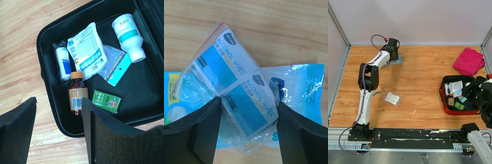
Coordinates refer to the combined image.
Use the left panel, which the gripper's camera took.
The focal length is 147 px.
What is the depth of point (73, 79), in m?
0.341
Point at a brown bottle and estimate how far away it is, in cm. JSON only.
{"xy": [77, 94], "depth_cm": 32.5}
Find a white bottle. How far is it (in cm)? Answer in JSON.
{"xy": [129, 35], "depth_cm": 29.8}
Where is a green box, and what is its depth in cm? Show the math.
Location: (106, 100)
Opposite edges: (92, 97), (118, 105)
Span in the image = sqrt((118 - 92)**2 + (105 - 97)**2) = 27 px
Physical span ~ 5.7 cm
Distance = focal length * physical span / span in the image = 147 * 5.7 / 27 = 31.0 cm
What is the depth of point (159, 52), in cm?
24.9
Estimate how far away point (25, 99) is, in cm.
44.2
